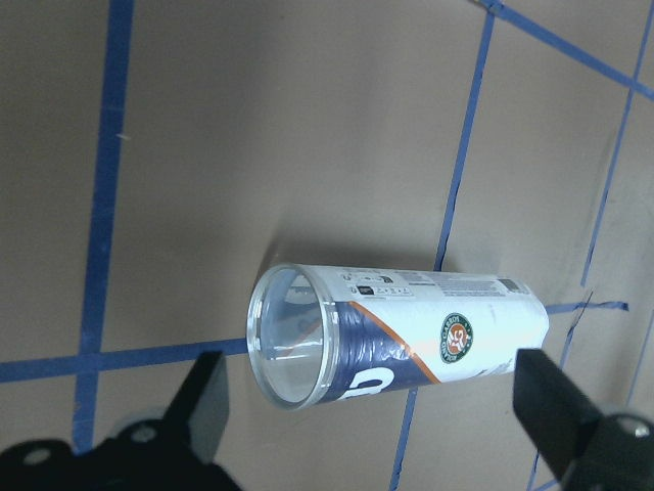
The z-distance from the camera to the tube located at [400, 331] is 25 centimetres.
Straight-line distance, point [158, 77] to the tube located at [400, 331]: 17 centimetres.
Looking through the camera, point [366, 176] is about 31 centimetres away.
